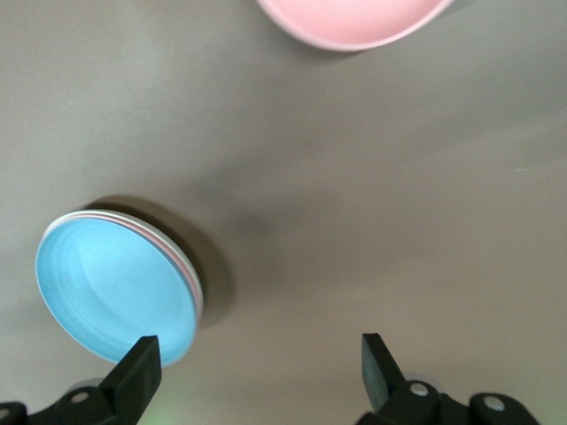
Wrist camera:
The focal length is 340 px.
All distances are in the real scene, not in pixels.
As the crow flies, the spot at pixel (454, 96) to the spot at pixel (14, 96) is 39.5 centimetres.
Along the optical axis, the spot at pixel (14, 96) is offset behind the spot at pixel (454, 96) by 7.0 centimetres.
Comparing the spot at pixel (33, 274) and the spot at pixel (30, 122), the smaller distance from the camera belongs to the spot at pixel (30, 122).
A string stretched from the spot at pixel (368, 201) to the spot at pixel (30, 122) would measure 34.1 centimetres.
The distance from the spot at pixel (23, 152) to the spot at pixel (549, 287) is 54.5 centimetres.
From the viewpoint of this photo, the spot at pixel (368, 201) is 31.3 centimetres away.
